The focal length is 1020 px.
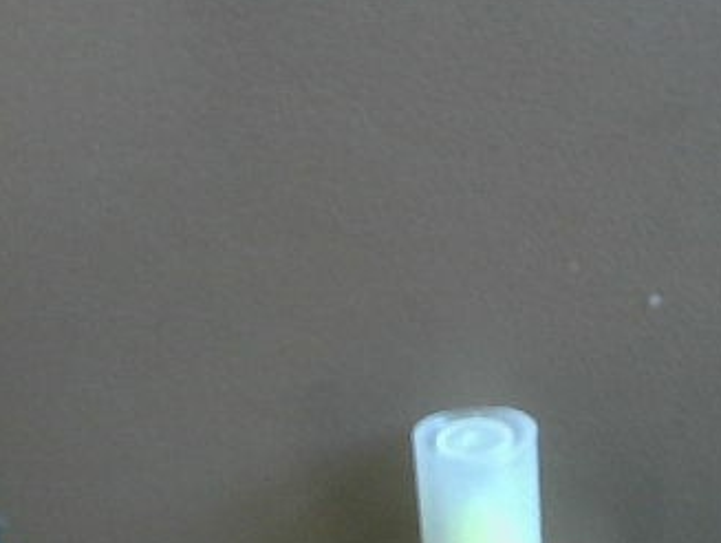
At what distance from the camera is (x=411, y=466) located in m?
0.139

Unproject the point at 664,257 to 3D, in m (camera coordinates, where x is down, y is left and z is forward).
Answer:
(-0.002, -0.039, 0.127)

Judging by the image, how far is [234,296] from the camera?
5.24 inches

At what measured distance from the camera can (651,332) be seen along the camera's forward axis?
0.131 meters

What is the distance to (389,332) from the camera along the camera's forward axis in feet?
0.436

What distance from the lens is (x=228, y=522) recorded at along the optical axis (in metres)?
0.143

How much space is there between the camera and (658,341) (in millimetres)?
131

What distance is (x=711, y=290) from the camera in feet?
0.421

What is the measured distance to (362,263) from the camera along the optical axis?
13.0 centimetres

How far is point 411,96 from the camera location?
0.124 metres

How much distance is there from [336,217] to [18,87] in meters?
0.041

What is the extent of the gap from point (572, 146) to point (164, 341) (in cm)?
5.8

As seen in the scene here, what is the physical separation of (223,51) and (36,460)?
0.200 ft

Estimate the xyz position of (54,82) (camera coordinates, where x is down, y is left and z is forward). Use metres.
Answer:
(-0.023, 0.037, 0.126)

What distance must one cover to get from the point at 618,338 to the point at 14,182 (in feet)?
0.259

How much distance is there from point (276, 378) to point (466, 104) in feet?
0.143

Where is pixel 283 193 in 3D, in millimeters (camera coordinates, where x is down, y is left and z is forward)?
(-10, 10, 128)
